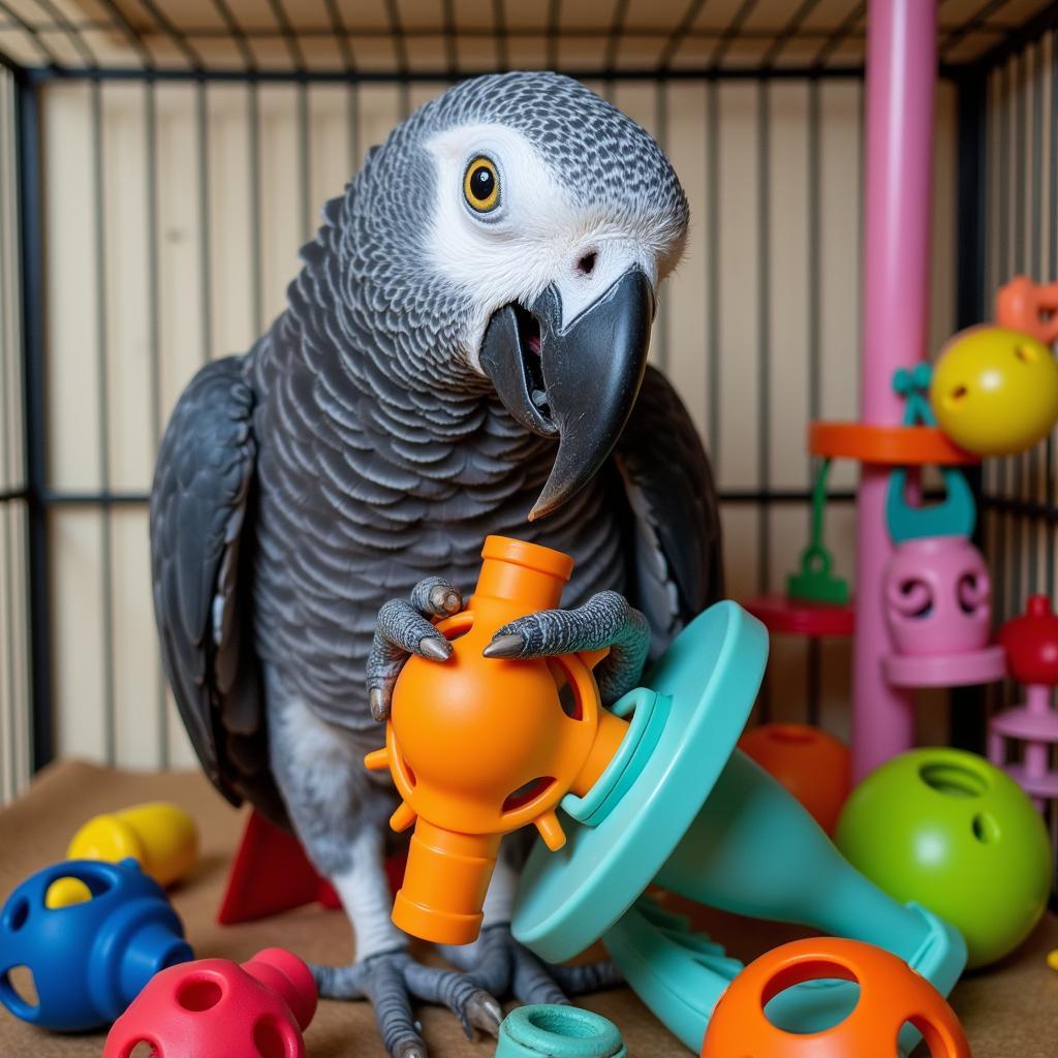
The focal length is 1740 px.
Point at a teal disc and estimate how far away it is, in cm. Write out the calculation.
Position in the image: (654, 795)
Edges: (542, 957), (755, 620)
Apparent span = √((755 − 542)² + (957 − 620)²) = 399 px
Actual span ≈ 10.0 cm
Depth = focal length × actual span ÷ apparent span = 1740 × 10.0 ÷ 399 = 43.6 cm
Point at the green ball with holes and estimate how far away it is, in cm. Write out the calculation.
Position in the image: (953, 844)
Edges: (868, 777), (1039, 916)
Apparent span = √((1039 − 868)² + (916 − 777)²) = 220 px
Actual span ≈ 6.7 cm
Depth = focal length × actual span ÷ apparent span = 1740 × 6.7 ÷ 220 = 53.0 cm
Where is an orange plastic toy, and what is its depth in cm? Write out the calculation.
Position in the image: (488, 743)
Edges: (431, 939), (545, 549)
Apparent span = √((545 − 431)² + (939 − 549)²) = 406 px
Actual span ≈ 10.4 cm
Depth = focal length × actual span ÷ apparent span = 1740 × 10.4 ÷ 406 = 44.6 cm
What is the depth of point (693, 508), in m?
0.557
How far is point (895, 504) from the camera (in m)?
0.641
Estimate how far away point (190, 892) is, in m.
0.644
